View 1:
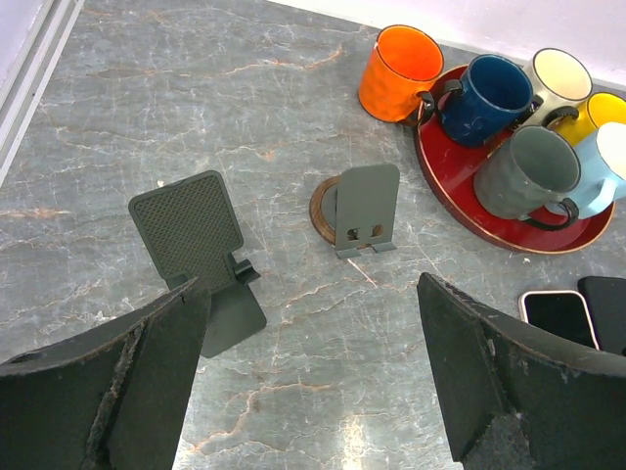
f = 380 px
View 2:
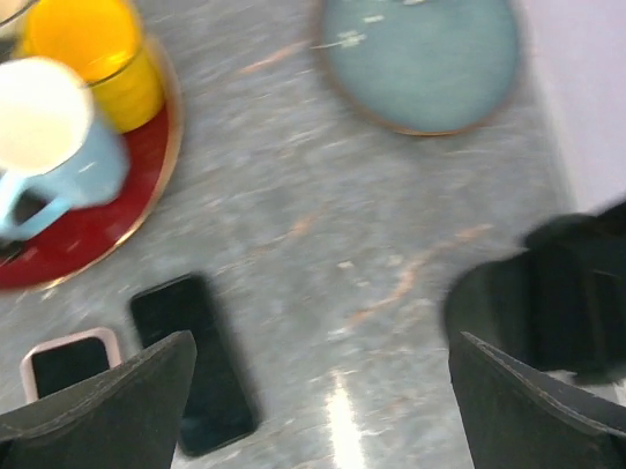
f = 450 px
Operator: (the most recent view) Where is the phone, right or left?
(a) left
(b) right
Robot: (a) left
